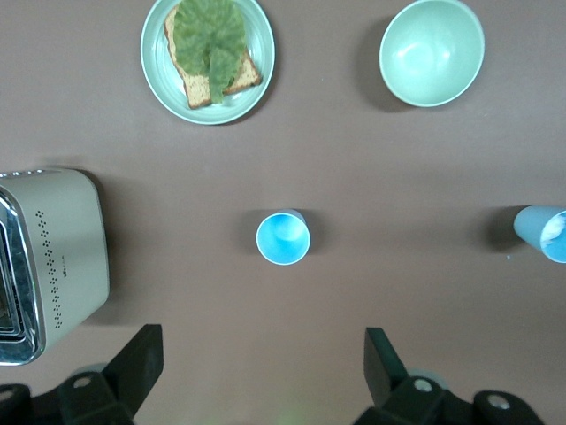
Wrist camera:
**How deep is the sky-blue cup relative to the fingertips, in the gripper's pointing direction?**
approx. 40.9 centimeters

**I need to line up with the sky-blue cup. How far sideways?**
0.6 centimeters to the right

